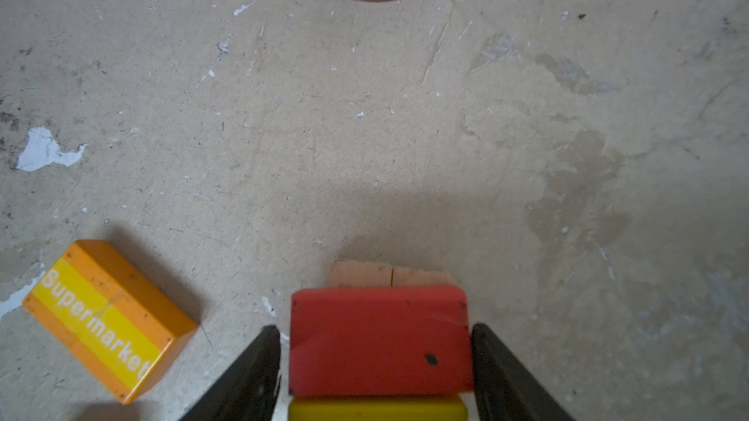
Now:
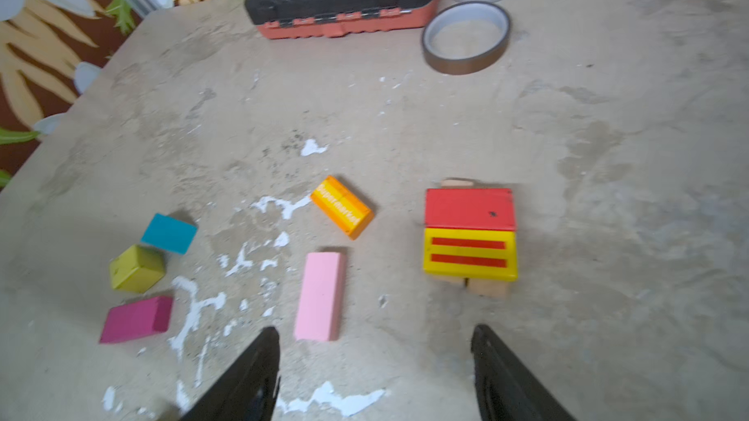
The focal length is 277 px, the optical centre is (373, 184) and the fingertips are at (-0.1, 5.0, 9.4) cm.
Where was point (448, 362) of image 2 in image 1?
out of view
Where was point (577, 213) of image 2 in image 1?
[554, 308]
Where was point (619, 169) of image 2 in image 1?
[614, 223]
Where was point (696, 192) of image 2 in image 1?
[707, 266]
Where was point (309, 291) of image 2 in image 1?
out of view
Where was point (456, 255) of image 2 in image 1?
out of view
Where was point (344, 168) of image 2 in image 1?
[126, 207]
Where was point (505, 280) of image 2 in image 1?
out of view
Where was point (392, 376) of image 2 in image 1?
out of view
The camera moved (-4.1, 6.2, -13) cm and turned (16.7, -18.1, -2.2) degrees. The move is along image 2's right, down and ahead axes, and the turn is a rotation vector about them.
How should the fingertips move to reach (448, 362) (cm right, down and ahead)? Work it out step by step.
Same point in image 1: out of view, so can't triangulate
Depth ≈ 18.3 cm
Right of the camera ≈ 4.9 cm
Down from the camera ≈ 11.0 cm
Offset = (right, down, depth) − fingertips = (4.9, 11.0, 18.3) − (-0.1, 5.0, 9.4) = (5.0, 6.0, 8.9) cm
Would the fingertips close on that exact spot? no
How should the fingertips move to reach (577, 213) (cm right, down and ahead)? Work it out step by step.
Same point in image 1: (554, 308)
Lens distortion: small
With the camera's turn undone = (554, 308) rotated by (-16.7, 18.1, 2.2) degrees = (794, 523)
Parallax in y = 523 − 213 = 310 px
Pixels from centre = 523 − 184 = 339 px
Depth = (focal length × move down − pixels from centre × move ahead) ÷ parallax = (277 × 6.2 − 339 × (-13)) ÷ 310 = (1717.4 − (-4407)) ÷ 310 = 6124.4 ÷ 310 = 19.8 cm
Right of the camera = (x − centre x) × depth ÷ focal length = (577 − 373) × 19.8 ÷ 277 = 14.6 cm
Down from the camera = (y − centre y) × depth ÷ focal length = (213 − 184) × 19.8 ÷ 277 = 2.1 cm
Offset = (right, down, depth) − fingertips = (14.6, 2.1, 19.8) − (-0.1, 5.0, 9.4) = (14.7, -2.9, 10.4) cm
Would the fingertips close on that exact spot? no
